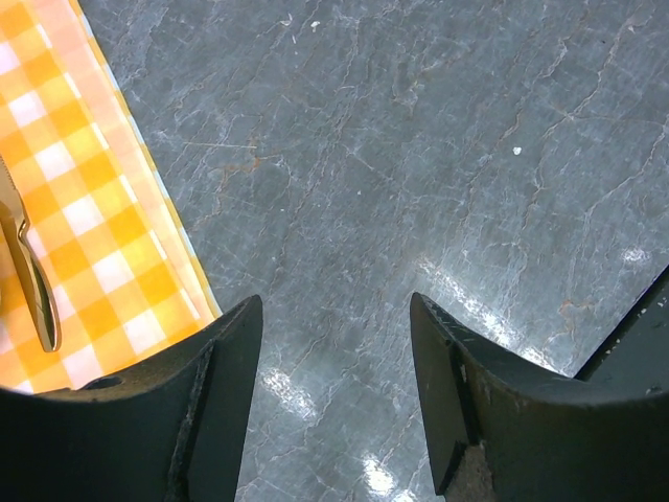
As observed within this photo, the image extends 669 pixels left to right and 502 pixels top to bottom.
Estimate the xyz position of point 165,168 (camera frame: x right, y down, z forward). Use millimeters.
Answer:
(-142, -68, 331)

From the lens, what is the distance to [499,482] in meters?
0.07

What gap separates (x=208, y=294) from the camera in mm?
312

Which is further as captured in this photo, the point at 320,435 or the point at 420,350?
the point at 320,435

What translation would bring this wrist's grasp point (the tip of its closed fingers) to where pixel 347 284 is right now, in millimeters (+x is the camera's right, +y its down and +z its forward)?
(7, 6, 170)

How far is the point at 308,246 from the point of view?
1.060 feet

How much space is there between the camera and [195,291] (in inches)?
12.25

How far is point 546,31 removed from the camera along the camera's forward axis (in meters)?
0.35

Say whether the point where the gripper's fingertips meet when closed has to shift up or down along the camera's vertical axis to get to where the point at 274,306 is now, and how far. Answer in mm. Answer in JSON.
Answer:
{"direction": "down", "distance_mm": 23}

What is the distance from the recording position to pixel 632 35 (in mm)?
355

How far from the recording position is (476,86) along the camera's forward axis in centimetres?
34.6

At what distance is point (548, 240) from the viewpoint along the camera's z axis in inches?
12.86

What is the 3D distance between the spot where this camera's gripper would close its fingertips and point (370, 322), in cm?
17.1

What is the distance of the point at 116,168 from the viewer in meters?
0.33

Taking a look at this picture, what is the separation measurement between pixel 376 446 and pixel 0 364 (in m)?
0.29

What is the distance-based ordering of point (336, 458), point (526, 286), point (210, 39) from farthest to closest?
point (210, 39) → point (526, 286) → point (336, 458)

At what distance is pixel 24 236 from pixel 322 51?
11.10 inches

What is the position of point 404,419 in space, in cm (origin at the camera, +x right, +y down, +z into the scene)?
(4.7, 12.4, 30.5)

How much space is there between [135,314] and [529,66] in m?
0.38

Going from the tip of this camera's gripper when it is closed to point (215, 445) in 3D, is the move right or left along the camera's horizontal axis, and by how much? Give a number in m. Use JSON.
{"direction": "left", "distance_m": 0.027}

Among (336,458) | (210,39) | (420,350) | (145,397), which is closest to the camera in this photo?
(145,397)

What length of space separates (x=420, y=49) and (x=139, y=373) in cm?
35.2

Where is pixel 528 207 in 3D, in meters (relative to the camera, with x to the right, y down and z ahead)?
(0.152, -0.037, 0.331)

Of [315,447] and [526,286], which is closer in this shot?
[315,447]

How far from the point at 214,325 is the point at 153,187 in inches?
9.93

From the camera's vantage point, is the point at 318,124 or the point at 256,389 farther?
the point at 318,124

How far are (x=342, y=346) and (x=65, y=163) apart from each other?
0.27 m
